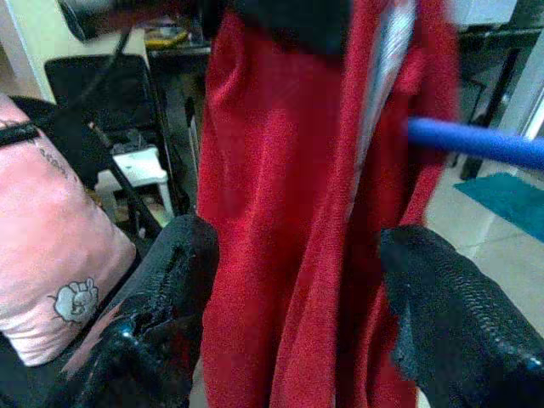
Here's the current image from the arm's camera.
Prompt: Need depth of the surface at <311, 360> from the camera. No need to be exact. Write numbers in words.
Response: twelve centimetres

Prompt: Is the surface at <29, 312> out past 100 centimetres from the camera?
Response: no

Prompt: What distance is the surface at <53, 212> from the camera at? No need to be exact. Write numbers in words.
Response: fifty-seven centimetres

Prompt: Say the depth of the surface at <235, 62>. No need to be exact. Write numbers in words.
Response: fourteen centimetres

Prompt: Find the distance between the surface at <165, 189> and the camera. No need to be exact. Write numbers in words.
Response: one hundred twenty-nine centimetres

